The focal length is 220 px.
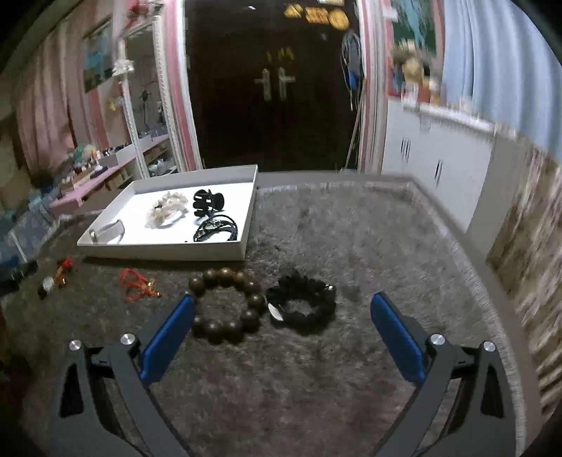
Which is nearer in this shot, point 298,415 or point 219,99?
point 298,415

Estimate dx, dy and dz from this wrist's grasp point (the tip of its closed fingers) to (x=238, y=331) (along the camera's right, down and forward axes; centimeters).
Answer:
(-4.2, 5.7, 5.6)

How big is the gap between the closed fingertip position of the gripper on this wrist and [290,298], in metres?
0.10

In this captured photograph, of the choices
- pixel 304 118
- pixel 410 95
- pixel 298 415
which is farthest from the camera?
pixel 304 118

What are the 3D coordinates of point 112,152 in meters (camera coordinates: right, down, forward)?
(-1.295, -0.602, 1.197)

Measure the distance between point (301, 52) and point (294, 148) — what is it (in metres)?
0.85

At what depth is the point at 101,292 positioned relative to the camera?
0.735 feet

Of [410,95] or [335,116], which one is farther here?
[335,116]

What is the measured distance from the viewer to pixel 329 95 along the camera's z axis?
145.5 cm

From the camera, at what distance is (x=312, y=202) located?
0.38m

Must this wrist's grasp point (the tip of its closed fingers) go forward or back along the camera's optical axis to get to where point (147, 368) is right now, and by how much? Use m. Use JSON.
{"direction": "back", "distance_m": 0.074}

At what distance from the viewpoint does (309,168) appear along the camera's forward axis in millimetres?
1866

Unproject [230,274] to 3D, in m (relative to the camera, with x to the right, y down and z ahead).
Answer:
(-0.059, 0.049, 0.241)

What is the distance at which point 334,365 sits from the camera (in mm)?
162

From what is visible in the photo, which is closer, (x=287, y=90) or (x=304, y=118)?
(x=287, y=90)

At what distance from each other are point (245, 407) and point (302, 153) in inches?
72.96

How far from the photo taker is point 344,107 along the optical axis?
151.1 centimetres

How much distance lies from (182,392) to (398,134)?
152.8 cm

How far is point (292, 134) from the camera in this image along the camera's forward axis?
1.68 metres

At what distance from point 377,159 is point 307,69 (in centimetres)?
89.9

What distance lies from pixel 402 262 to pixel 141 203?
51.4 centimetres

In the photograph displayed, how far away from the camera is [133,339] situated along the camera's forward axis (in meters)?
0.06

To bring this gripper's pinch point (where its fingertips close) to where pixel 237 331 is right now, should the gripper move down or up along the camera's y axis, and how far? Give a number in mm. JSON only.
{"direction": "down", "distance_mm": 58}

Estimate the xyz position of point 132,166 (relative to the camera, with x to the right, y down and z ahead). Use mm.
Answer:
(-1238, -536, 1426)

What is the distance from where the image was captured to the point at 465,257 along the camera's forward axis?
237 millimetres

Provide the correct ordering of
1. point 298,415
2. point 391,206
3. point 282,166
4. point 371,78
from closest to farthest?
point 298,415
point 391,206
point 371,78
point 282,166

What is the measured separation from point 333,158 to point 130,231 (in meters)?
1.76
